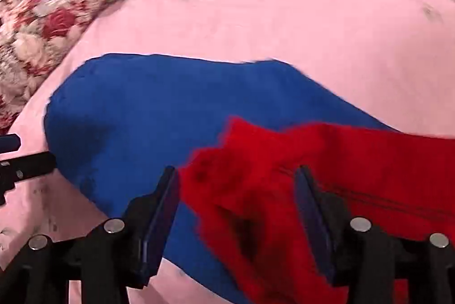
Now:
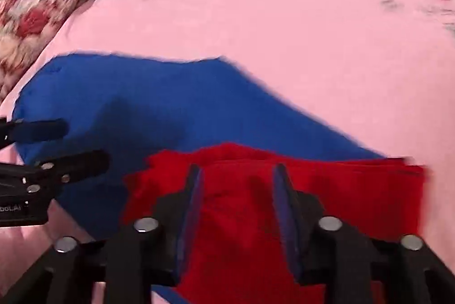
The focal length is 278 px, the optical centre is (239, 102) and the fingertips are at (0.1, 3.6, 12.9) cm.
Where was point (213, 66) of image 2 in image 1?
[269, 67]
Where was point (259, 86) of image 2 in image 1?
[319, 88]
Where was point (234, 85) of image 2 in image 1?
[293, 85]
